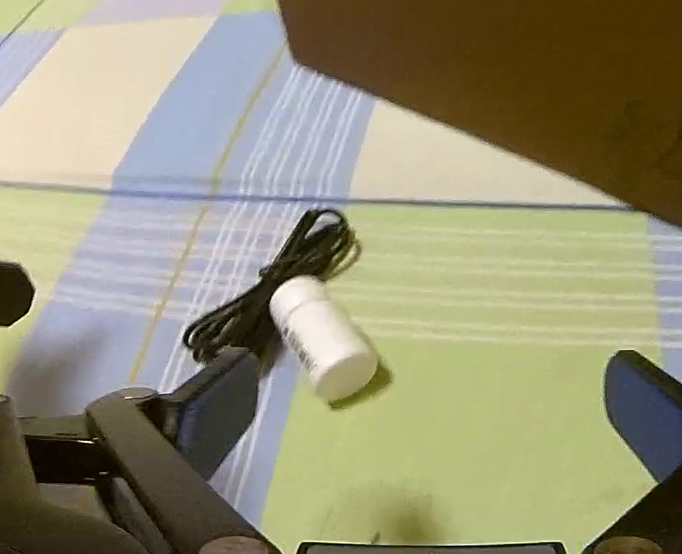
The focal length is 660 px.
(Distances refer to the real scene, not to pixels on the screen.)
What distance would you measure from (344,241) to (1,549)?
0.846 feet

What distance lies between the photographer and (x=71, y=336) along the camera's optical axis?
1.019 feet

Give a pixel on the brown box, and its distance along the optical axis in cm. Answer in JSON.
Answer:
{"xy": [602, 80], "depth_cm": 24.9}

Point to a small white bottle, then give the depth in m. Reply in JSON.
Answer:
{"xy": [323, 328], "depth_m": 0.257}

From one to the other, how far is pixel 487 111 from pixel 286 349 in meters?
0.149

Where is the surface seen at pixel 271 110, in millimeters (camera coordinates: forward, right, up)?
(383, -41, 96)

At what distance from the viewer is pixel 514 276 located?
285mm

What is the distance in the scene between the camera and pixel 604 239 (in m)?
0.287

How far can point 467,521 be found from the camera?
0.738 feet

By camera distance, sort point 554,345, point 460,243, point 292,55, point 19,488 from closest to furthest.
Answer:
point 19,488, point 554,345, point 460,243, point 292,55

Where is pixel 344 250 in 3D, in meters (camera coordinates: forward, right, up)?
(0.312, 0.002, 0.012)

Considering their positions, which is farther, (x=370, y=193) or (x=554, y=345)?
(x=370, y=193)

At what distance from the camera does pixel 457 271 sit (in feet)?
0.961

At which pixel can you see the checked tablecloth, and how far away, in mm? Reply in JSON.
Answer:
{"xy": [522, 323], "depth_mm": 270}

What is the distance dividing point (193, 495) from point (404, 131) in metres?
0.301

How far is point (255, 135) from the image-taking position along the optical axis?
37.3 cm

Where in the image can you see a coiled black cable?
(239, 319)

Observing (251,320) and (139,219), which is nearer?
(251,320)

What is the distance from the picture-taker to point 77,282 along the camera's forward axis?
0.332 m

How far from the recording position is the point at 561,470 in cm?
22.8

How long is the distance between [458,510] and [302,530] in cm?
5.7
